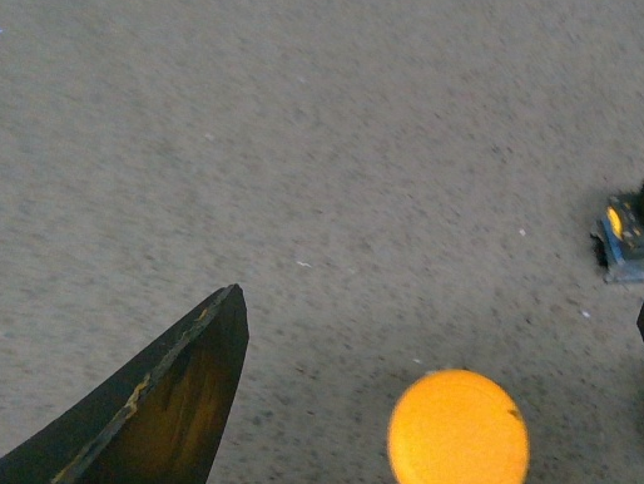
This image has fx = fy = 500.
Input: If I wanted my jaws lined up with the yellow cap at x=456, y=431, how far would I slide sideways?
Output: right: 0.009 m
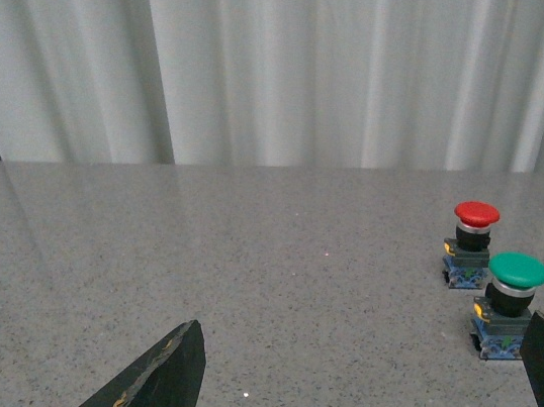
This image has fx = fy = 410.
Input: If I wanted my jaws lined up with the green button, how far would I slide sideways?
Output: right: 0.127 m
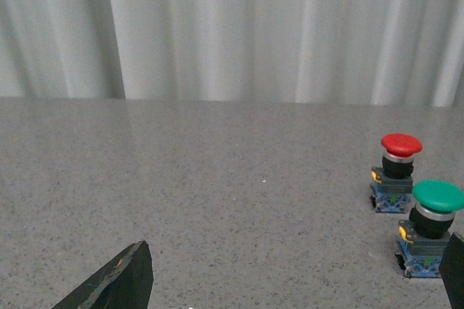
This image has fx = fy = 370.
Input: If I wanted my jaws lined up with the green button, how far would I slide sideways?
Output: right: 0.127 m
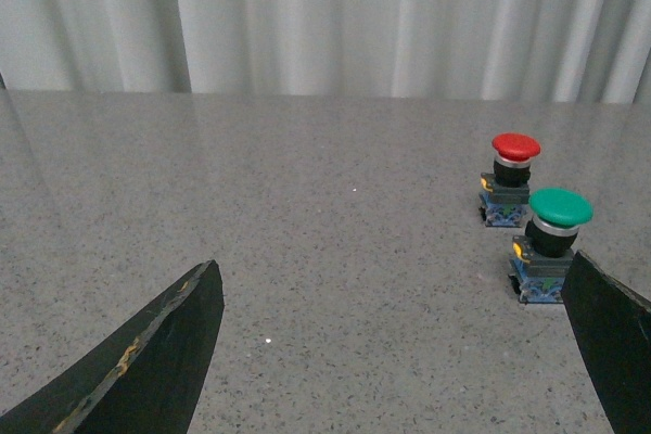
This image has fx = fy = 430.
Input: If I wanted my jaws lined up with the green button, how far would I slide sideways?
Output: right: 0.127 m
